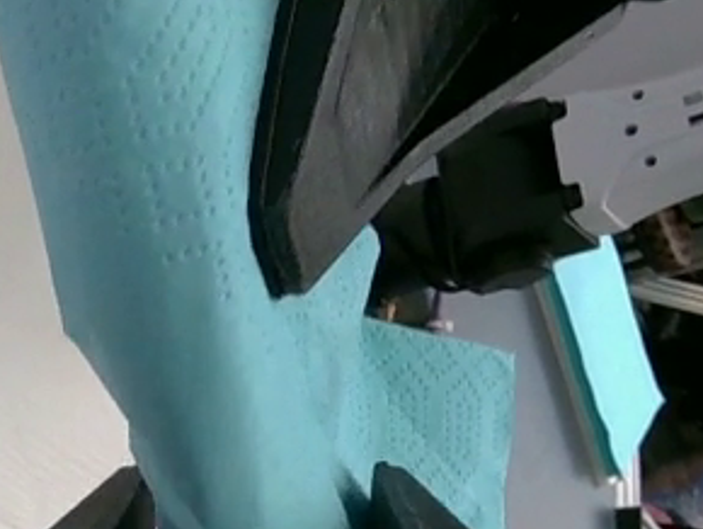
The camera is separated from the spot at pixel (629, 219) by 50 centimetres.
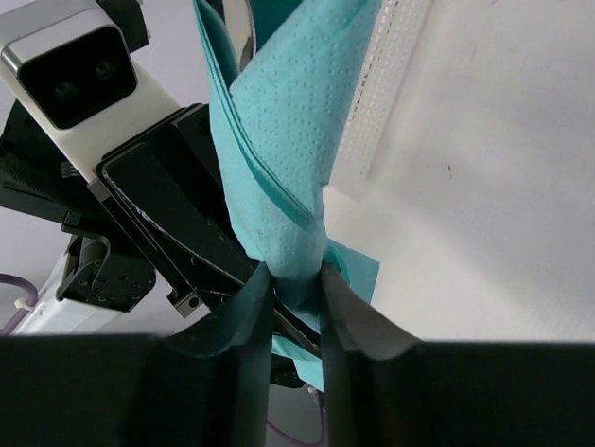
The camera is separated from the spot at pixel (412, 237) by 46 centimetres.
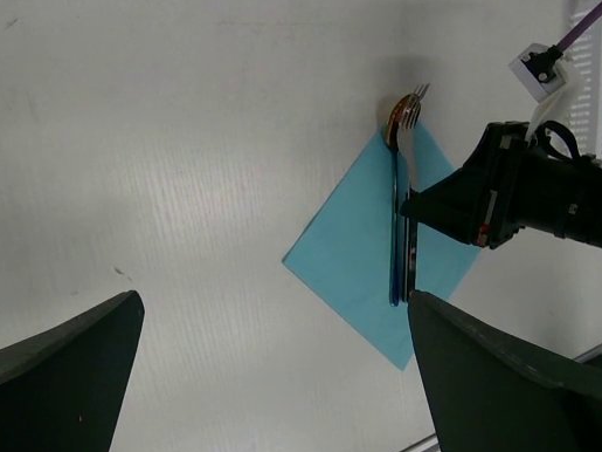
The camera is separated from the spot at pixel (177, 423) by 36 centimetres.
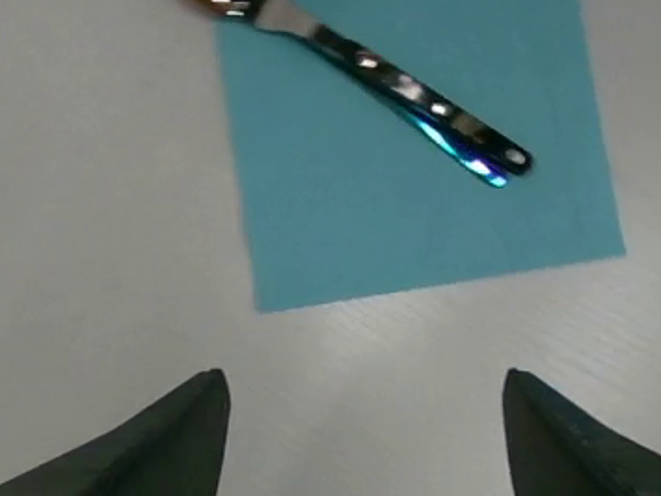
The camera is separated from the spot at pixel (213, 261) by 37 centimetres.
